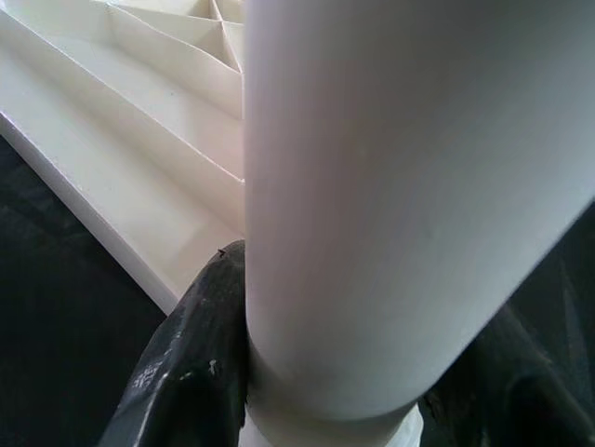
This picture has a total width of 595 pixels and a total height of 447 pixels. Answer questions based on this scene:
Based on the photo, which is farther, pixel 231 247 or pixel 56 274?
pixel 56 274

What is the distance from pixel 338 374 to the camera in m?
0.056

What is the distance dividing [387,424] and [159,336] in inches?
1.65

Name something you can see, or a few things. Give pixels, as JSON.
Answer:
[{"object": "leg", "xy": [400, 186]}]

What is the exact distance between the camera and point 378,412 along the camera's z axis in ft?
0.201

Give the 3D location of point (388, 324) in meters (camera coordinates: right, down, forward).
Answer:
(0.012, 0.015, 0.052)

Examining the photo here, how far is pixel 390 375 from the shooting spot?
56mm

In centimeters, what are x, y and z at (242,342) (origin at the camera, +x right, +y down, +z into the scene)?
(-0.9, 2.0, 6.2)

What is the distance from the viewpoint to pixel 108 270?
0.149 metres

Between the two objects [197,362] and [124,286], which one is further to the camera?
[124,286]

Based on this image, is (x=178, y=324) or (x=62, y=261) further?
(x=62, y=261)

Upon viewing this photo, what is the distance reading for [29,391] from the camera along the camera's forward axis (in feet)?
0.389

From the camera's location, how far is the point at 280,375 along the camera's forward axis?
6.1 cm

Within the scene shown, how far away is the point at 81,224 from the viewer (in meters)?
0.164

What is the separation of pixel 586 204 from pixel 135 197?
155 millimetres

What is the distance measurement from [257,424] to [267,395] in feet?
0.041

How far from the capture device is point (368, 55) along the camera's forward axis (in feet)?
0.132
